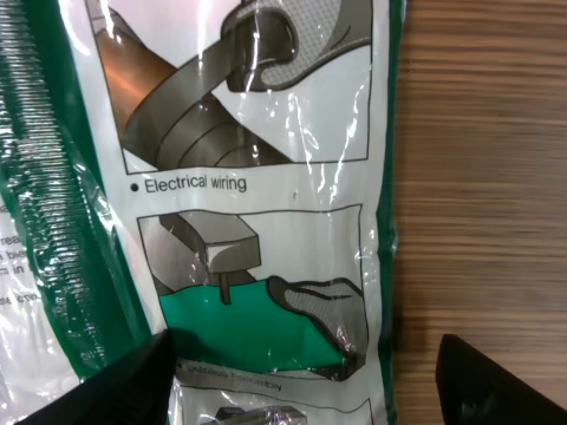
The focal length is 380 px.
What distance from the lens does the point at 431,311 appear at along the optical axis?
0.095 meters

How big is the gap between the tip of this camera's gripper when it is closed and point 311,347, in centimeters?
0.7

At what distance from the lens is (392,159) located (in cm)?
8.3

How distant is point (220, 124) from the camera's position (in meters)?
0.076

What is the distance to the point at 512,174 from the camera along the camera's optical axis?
0.277 ft

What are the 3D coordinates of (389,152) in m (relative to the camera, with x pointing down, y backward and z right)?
(-0.013, -0.082, 0.023)

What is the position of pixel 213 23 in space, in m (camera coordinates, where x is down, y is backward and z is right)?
(-0.035, -0.072, -0.013)

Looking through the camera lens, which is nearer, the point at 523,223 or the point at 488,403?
the point at 488,403

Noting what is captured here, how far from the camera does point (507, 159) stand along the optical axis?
8.4cm

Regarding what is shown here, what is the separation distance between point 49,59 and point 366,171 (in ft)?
0.222

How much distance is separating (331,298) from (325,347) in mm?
13

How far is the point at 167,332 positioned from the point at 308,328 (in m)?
0.033

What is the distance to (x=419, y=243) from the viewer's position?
0.090m

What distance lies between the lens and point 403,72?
80mm

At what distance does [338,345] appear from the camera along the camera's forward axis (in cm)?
8.9

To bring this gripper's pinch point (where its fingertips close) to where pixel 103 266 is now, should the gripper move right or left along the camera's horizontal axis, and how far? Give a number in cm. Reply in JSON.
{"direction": "left", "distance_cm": 4.6}

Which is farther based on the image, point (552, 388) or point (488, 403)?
point (552, 388)

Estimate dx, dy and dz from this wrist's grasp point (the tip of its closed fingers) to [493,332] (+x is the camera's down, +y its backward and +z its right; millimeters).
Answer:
(-3, -2, 49)

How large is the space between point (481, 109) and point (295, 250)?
2.01 inches

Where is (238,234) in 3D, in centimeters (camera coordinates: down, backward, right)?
(0.5, -8.2, -0.9)

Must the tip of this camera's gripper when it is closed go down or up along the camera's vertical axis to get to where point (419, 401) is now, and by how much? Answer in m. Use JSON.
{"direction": "down", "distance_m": 0.018}

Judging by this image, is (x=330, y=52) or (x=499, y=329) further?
(x=499, y=329)

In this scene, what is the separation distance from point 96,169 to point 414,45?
7.1 centimetres

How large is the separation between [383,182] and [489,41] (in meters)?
0.037

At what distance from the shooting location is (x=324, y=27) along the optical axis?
0.235 feet
